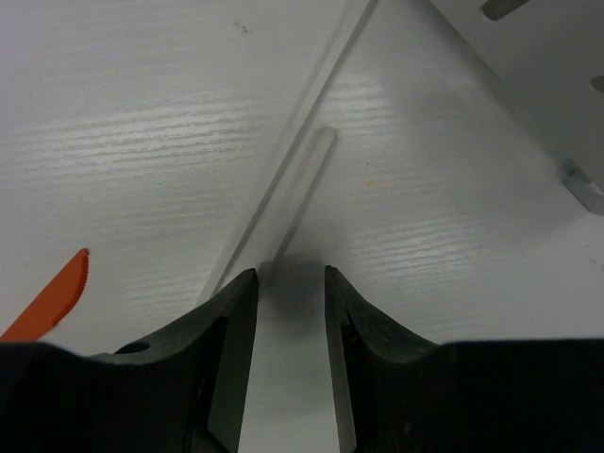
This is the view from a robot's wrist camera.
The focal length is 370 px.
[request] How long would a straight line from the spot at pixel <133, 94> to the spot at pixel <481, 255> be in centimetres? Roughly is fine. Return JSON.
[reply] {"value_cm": 15}
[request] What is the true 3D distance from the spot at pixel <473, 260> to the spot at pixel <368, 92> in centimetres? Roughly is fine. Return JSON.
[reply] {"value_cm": 8}
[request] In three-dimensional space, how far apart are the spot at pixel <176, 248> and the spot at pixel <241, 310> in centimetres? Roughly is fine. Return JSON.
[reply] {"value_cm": 6}
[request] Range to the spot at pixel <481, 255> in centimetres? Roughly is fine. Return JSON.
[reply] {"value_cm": 16}
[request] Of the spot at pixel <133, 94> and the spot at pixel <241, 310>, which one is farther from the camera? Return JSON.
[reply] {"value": "spot at pixel <133, 94>"}
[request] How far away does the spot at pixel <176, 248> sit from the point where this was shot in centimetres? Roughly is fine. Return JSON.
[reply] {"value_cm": 15}
